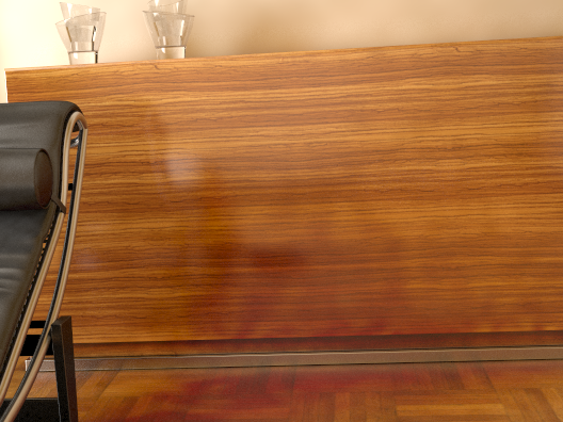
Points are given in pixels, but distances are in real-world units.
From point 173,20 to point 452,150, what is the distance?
88 cm

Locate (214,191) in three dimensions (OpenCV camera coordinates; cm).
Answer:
(-19, -6, 267)

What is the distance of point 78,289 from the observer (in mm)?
2734

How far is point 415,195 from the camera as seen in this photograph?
2638 mm

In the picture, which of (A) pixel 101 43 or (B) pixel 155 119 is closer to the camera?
(B) pixel 155 119

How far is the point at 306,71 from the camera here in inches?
103

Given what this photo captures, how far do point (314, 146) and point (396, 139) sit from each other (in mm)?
228

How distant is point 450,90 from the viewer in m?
2.59

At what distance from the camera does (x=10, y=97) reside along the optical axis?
8.77ft

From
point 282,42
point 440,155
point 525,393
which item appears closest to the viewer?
point 525,393

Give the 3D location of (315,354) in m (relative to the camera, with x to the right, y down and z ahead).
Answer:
(0.10, 0.41, 2.73)

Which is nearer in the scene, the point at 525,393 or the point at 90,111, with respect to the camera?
the point at 525,393

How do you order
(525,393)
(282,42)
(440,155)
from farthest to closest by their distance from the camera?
(282,42) → (440,155) → (525,393)

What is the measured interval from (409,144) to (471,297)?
465 mm

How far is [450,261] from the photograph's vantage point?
266 centimetres

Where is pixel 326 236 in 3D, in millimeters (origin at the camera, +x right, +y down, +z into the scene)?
(127, 70, 2668)

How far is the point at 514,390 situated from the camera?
2.44 m

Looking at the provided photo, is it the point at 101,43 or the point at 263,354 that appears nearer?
the point at 263,354

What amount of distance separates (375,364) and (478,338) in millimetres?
300

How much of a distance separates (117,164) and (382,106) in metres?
0.77

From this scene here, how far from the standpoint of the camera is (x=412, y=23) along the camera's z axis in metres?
3.01

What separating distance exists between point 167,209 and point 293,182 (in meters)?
0.37

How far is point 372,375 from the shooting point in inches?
103
